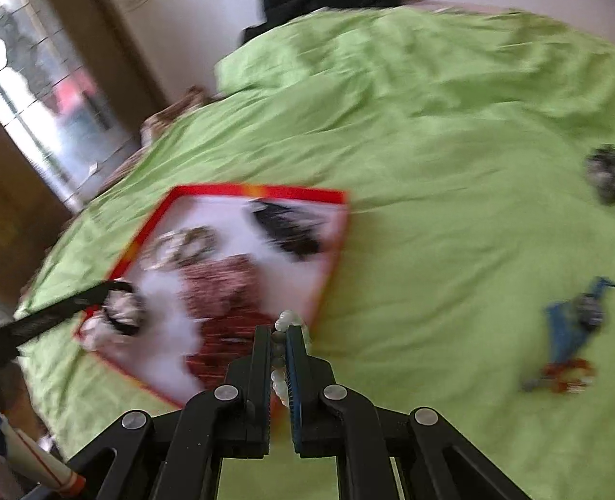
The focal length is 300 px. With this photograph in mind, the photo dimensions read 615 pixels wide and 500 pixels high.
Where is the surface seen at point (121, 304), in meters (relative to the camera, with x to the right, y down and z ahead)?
(-0.183, 0.054, 0.247)

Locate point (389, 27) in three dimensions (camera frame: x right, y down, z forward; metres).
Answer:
(0.158, -0.390, 0.399)

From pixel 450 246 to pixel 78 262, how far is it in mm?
541

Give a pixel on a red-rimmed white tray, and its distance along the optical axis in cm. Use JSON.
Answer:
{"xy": [163, 208], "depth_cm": 39.1}

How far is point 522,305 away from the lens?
0.695 feet

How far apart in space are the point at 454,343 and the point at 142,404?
11.40 inches

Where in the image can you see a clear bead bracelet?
(285,322)

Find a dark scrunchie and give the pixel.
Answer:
(609, 173)

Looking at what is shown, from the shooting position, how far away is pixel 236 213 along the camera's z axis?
37.1 cm

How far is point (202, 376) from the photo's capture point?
21.9 centimetres

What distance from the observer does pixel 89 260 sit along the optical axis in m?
0.386

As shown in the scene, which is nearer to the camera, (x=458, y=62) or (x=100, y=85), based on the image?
(x=458, y=62)

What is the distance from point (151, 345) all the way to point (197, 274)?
3.73 inches

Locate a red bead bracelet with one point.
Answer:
(567, 378)

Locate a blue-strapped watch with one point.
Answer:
(582, 315)

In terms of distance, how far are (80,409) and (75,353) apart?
79 millimetres

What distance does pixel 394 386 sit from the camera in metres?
0.206

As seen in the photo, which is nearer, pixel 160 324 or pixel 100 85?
pixel 160 324

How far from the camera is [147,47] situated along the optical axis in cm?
85.8

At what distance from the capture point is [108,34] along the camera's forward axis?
2.275ft

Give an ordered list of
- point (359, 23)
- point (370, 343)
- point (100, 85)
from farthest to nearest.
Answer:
point (100, 85) → point (359, 23) → point (370, 343)

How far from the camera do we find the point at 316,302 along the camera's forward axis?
253 millimetres
